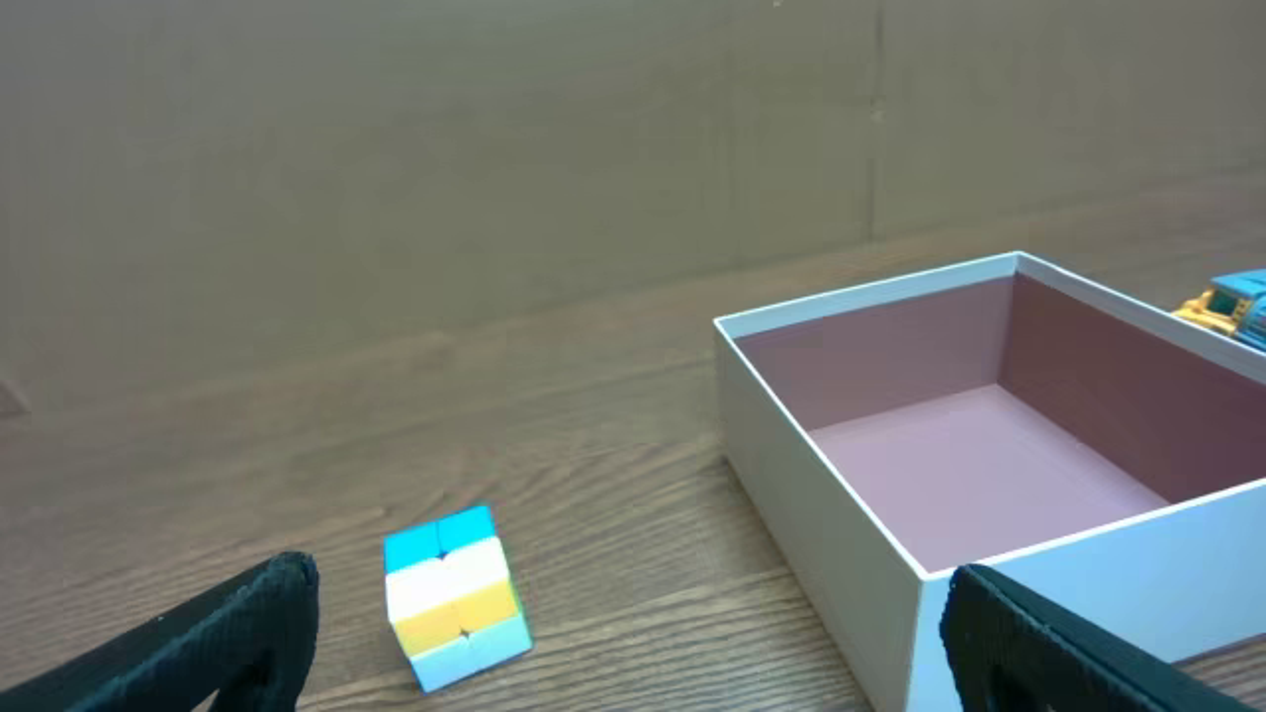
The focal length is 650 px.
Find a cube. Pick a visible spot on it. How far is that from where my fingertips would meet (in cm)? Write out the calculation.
Where the fingertips would meet: at (629, 585), depth ≈ 9.5 cm
Cube: at (455, 612), depth ≈ 26.0 cm
Ahead = object depth - fingertip depth = 26.0 - 9.5 = 16.5 cm
Right of the fingertips ≈ -7.2 cm
Down from the fingertips ≈ 6.9 cm
Total distance = √(ahead² + right² + down²) = √(16.5² + (-7.2)² + 6.9²) = 19.3 cm
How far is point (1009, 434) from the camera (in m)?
0.369
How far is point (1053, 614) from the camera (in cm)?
7.5
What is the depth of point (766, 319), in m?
0.350
